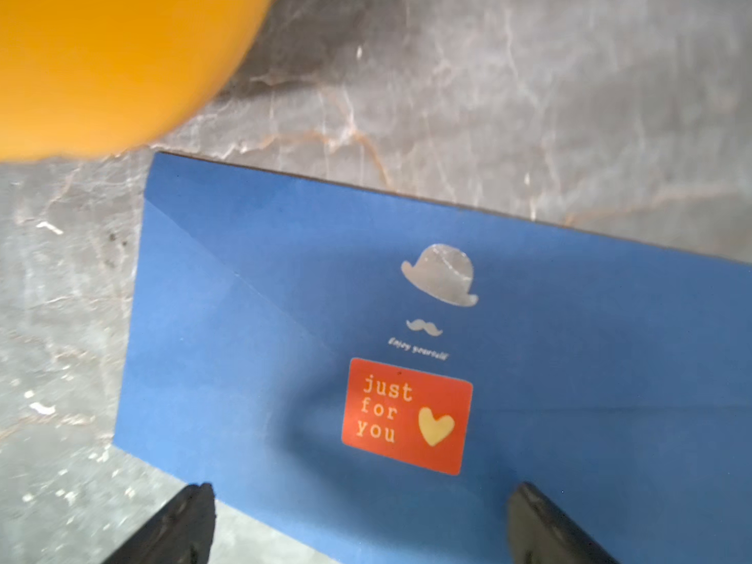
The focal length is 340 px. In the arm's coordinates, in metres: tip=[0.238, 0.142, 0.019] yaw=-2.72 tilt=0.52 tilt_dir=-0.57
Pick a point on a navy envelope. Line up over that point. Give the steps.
Navy envelope: pixel (569, 345)
Where the gripper would land: (375, 476)
Error right in the image ≈ 0.052 m
Error up in the image ≈ 0.041 m
Image right, in the arm's axes = (cos(yaw), sin(yaw)) = (cos(-2.72), sin(-2.72)) = (-0.912, -0.409)
Image up, in the arm's axes = (-sin(yaw), cos(yaw)) = (0.409, -0.912)
Move = error right * image right + error up * image up = 0.052 * (-0.912, -0.409) + 0.041 * (0.409, -0.912) = (-0.031, -0.059) m
Goal = tip + move = (0.238, 0.142) + (-0.031, -0.059) = (0.207, 0.083) m
Distance to move = sqrt((-0.031)^2 + (-0.059)^2) = 0.067 m
Lined up before the move (within 0.02 m)? 0.067 >= 0.02, so no
